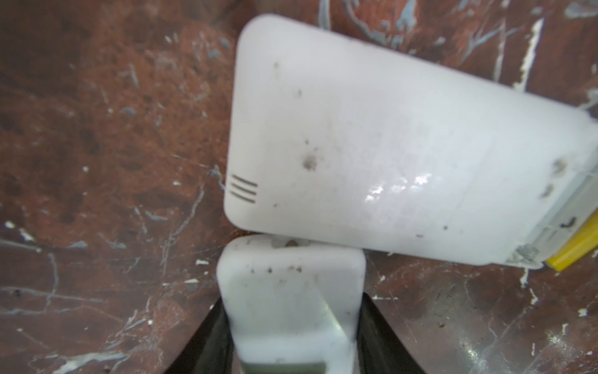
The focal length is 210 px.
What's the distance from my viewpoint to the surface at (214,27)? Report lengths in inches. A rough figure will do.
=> Approximately 2 in.
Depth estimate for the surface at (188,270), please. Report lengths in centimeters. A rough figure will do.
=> 9 cm or so.
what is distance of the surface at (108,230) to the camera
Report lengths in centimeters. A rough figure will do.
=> 8 cm or so.
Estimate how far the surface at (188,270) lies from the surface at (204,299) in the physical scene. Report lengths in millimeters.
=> About 18 mm apart.
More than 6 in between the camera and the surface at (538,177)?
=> No.
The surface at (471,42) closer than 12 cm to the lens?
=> Yes.
